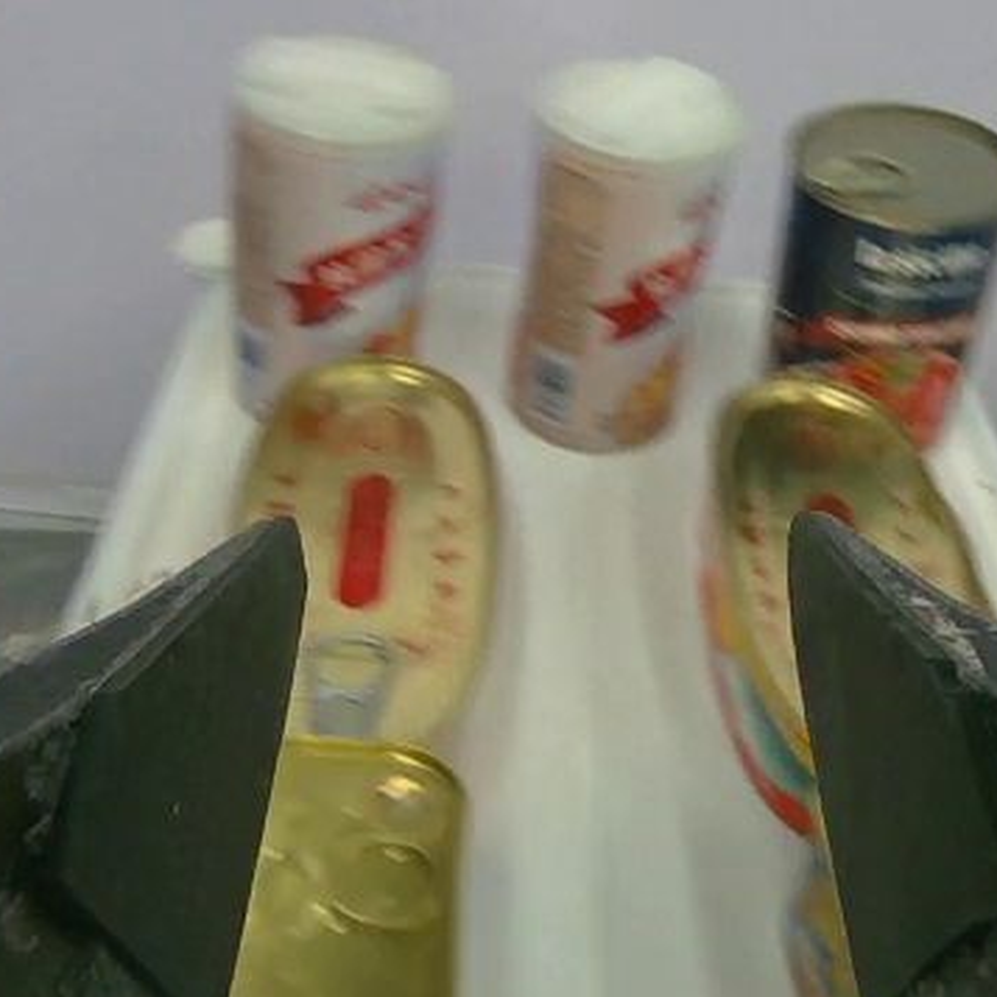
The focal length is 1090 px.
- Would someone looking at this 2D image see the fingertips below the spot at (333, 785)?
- No
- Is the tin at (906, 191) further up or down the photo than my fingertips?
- Up
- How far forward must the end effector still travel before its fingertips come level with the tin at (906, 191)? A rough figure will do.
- 18 cm
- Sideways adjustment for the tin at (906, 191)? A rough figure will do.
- Right: 11 cm
